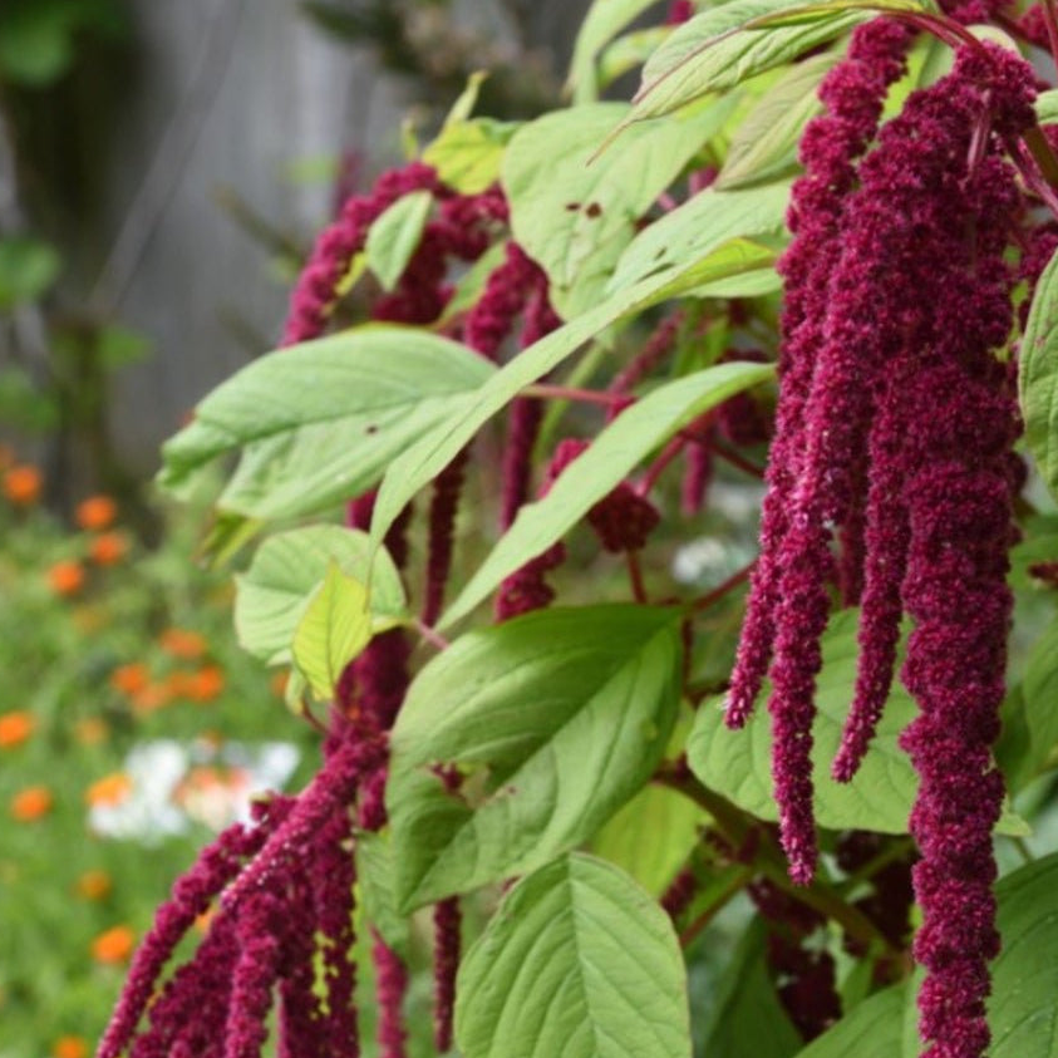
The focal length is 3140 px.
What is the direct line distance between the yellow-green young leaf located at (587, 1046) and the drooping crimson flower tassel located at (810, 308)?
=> 0.218 metres
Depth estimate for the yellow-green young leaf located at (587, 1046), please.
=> About 0.847 metres.
